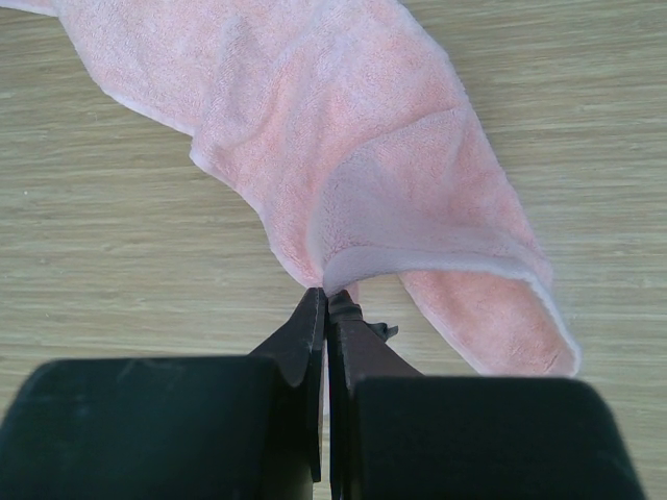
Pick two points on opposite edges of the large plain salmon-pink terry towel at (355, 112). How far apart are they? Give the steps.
Actual size ≈ 16.7 cm
Edges: (260, 216), (427, 36)
Apparent size = sqrt((427 - 260)^2 + (216 - 36)^2) = 246 px
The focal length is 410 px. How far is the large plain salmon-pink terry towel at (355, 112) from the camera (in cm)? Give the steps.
Distance from the camera = focal length * actual size / apparent size = 410 * 16.7 / 246 = 27.8 cm
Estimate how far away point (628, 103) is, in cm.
26.6
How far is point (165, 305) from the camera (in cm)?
33.9
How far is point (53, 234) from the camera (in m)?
0.35
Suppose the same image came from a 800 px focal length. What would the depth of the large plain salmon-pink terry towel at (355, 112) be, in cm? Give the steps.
Distance from the camera = focal length * actual size / apparent size = 800 * 16.7 / 246 = 54.3 cm
